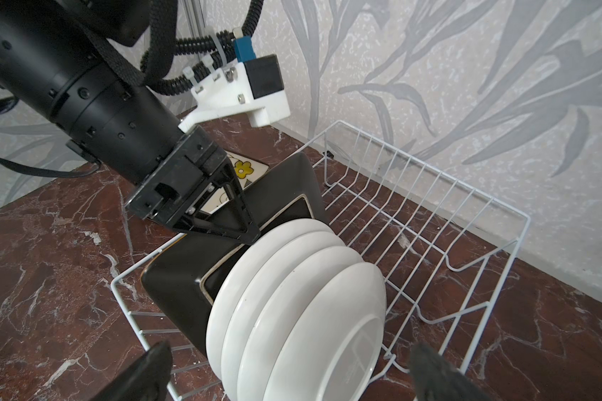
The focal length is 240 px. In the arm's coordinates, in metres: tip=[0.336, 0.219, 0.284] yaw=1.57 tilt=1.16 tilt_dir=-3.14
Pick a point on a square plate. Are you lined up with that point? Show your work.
Square plate: pixel (175, 289)
Where the gripper would land if it went straight down: (286, 389)
Offset right in the picture ≈ -0.092 m
Offset up in the picture ≈ 0.063 m
Picture right, in the arm's axes = (cos(yaw), sin(yaw)) = (cos(1.57), sin(1.57)) = (0.001, 1.000)
Picture up, in the arm's axes = (-sin(yaw), cos(yaw)) = (-1.000, 0.001)
Move = offset right × picture right + offset up × picture up = -0.092 × (0.001, 1.000) + 0.063 × (-1.000, 0.001) = (-0.063, -0.092) m
Target = tip + move = (0.336, 0.219) + (-0.063, -0.092) = (0.273, 0.127) m
Distance to move = √((-0.063)² + (-0.092)²) = 0.112 m
Lined up (within 0.02 m)? 0.112 ≥ 0.02, so no
